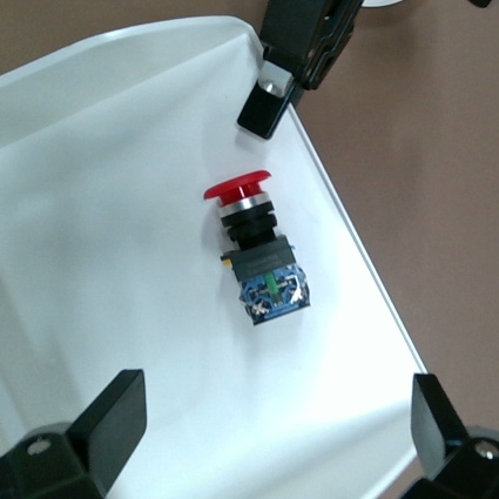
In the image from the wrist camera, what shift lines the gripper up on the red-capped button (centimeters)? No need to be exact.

Left 3 centimetres; up 7 centimetres.

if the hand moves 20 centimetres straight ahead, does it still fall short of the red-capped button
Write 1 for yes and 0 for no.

0

